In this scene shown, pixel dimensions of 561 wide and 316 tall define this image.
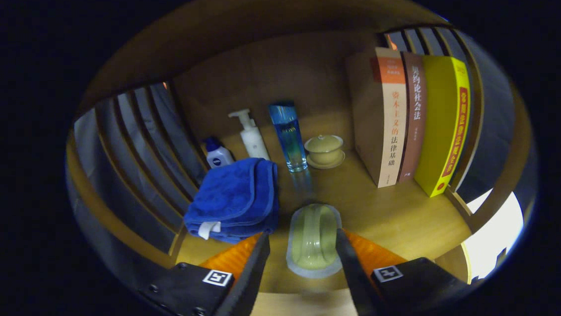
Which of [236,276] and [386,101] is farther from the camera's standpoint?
[386,101]

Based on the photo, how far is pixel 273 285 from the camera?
152 millimetres

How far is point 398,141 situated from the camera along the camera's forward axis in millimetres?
207

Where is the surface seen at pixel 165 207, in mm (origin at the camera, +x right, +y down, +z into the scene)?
(-240, 107, 255)

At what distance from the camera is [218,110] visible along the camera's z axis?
0.37 metres

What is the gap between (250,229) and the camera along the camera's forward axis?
0.22m

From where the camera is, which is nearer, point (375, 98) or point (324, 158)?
point (375, 98)

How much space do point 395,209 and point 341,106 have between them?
0.28m

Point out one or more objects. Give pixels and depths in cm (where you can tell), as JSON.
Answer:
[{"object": "blue cap", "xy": [212, 143], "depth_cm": 37.8}, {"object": "folded blue towel", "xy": [234, 199], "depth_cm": 24.3}, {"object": "saucer", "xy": [327, 166], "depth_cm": 34.5}, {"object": "wooden countertop", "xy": [403, 219], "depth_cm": 18.2}, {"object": "clear packet", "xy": [314, 239]}, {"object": "tall blue glass bottle", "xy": [289, 137]}]

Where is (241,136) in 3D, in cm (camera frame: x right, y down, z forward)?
(-9.2, -5.7, 37.1)

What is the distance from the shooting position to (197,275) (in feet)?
0.18

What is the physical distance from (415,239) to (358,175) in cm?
19.6

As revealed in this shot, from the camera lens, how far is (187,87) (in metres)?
0.33

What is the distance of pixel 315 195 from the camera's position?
0.30m

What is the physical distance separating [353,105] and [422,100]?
0.570ft

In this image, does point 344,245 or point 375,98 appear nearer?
point 344,245

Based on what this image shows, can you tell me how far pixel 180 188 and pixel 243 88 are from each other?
0.967ft

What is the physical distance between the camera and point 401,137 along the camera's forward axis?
20.2cm
